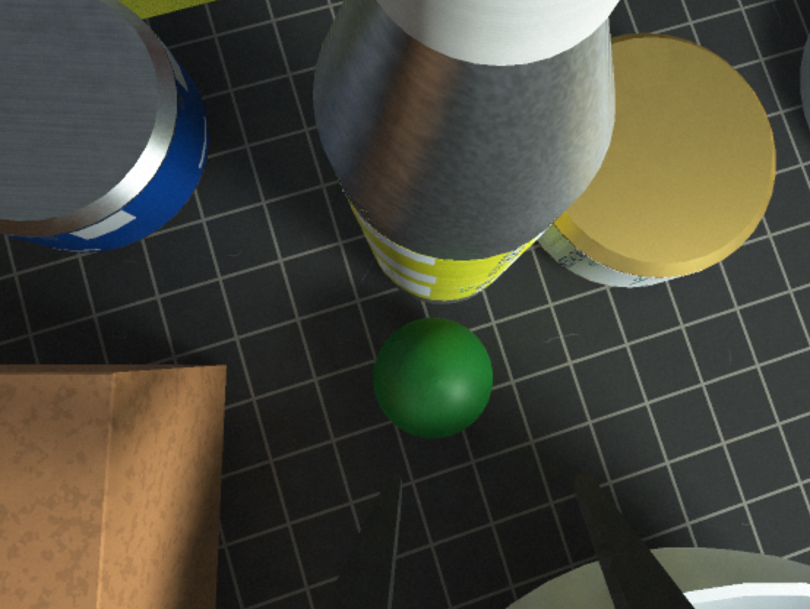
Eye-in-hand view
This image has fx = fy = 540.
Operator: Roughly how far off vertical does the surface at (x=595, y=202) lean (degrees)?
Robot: 90 deg
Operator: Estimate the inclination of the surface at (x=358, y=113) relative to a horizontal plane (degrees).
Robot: 67 deg
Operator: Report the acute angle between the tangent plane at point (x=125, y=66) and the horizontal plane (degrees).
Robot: 0 deg
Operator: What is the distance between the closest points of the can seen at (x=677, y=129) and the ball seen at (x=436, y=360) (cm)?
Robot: 4.3 cm
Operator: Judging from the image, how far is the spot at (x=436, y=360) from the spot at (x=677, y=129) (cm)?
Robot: 11.0 cm
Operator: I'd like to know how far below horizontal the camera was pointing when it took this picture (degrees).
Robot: 85 deg
